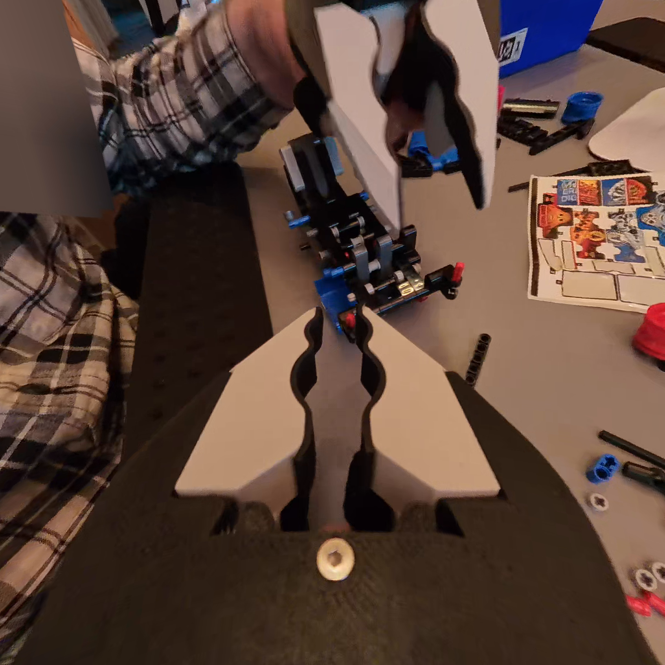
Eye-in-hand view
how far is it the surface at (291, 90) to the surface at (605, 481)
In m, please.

approximately 0.312 m

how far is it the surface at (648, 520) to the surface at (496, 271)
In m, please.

approximately 0.167 m

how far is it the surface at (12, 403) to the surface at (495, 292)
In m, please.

approximately 0.295 m

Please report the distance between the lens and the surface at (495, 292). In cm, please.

approximately 23.0 cm

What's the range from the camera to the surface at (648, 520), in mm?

approximately 142 mm

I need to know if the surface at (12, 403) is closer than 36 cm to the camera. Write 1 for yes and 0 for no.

1

